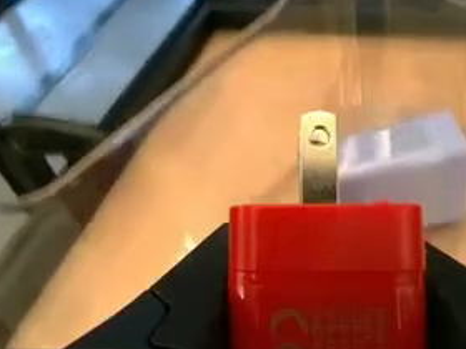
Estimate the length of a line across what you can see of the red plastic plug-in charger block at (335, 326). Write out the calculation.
Real size: about 2.6 cm
Edge pixels: (230, 326), (425, 326)
Size in pixels = 425 - 230 = 195 px
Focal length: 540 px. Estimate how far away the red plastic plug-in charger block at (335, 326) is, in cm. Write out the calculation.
Distance from the camera = focal length * real size / size in pixels = 540 * 2.6 / 195 = 7.2 cm
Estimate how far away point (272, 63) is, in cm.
35.9
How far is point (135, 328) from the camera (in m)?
0.064
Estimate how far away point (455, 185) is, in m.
0.219
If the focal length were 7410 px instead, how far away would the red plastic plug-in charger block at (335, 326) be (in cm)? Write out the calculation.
Distance from the camera = focal length * real size / size in pixels = 7410 * 2.6 / 195 = 98.8 cm
